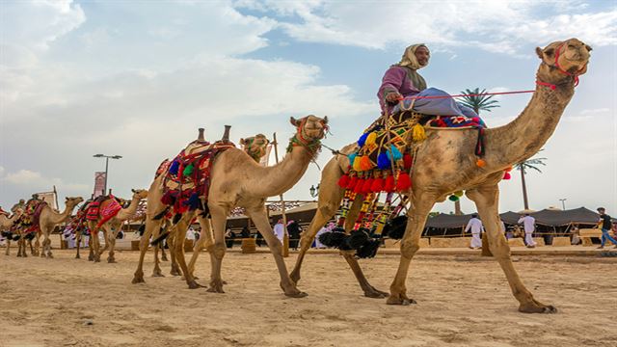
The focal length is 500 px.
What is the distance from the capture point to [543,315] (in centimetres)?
514

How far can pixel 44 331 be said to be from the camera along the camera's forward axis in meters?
4.20

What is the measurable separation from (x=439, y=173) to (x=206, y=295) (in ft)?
12.0

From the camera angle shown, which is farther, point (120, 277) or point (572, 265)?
point (572, 265)

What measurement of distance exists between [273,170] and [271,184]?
230 mm

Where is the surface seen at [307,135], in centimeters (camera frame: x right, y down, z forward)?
(-2, -49, 647)

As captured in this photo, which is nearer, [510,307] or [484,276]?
[510,307]

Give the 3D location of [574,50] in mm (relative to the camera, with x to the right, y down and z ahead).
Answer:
(2656, -1229, 5004)

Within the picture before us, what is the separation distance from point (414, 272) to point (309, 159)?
580 centimetres

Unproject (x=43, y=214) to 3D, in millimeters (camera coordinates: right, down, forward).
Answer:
(-11080, 1715, 20953)

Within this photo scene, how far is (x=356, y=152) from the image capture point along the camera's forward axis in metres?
7.07

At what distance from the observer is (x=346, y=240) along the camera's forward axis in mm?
6805

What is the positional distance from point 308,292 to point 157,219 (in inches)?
141

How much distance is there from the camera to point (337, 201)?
7.56 metres

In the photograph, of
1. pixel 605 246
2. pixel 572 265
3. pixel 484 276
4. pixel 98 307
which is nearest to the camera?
pixel 98 307

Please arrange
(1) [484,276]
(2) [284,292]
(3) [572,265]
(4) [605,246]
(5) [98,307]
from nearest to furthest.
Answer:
1. (5) [98,307]
2. (2) [284,292]
3. (1) [484,276]
4. (3) [572,265]
5. (4) [605,246]

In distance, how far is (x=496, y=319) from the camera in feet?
16.1

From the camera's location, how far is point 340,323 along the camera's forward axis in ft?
15.6

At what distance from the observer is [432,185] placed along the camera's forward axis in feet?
19.7

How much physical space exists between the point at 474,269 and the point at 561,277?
253 cm

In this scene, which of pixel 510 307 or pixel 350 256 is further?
pixel 350 256

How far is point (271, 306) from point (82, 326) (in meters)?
2.17

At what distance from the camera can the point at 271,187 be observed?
22.8ft
